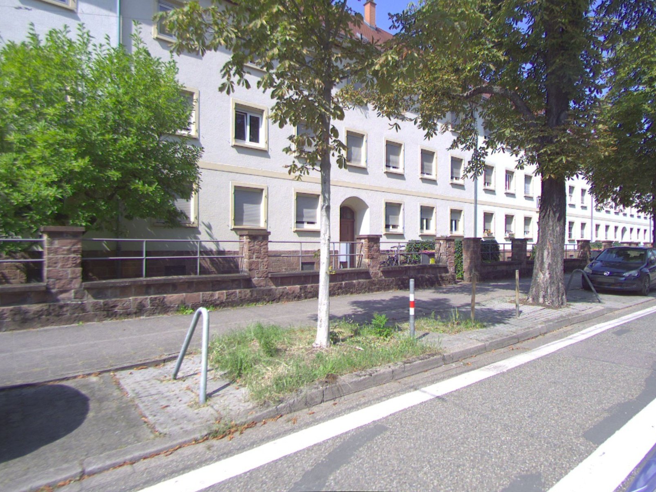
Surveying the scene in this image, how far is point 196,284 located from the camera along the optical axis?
332 inches

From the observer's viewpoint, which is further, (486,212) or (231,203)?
(486,212)

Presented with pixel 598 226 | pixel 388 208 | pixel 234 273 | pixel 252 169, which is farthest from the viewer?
pixel 598 226

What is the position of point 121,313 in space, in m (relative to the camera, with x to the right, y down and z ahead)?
(-3.71, 1.18, 7.55)

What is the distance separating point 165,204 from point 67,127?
11.2ft

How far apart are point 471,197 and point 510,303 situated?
16822mm

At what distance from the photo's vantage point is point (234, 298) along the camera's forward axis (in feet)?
29.0

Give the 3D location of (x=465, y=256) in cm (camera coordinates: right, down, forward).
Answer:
(509, 39, 1482)

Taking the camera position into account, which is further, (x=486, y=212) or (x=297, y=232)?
(x=486, y=212)

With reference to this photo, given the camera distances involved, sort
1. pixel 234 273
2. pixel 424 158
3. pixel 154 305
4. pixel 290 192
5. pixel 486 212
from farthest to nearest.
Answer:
pixel 486 212
pixel 424 158
pixel 290 192
pixel 234 273
pixel 154 305

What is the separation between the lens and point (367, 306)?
29.1ft

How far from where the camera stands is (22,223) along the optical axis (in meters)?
10.3

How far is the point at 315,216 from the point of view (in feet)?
58.4

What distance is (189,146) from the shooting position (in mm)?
14343

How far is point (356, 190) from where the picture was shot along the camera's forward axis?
1900cm

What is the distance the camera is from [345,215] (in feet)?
64.3

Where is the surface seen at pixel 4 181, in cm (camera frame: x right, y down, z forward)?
(-738, -143, 966)

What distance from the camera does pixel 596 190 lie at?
16.6 metres

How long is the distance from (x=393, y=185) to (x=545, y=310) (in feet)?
43.0

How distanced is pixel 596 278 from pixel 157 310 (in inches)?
493

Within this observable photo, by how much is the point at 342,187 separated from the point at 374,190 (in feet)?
6.72

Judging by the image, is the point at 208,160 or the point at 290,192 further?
the point at 290,192

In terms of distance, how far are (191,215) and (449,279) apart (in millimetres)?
9156
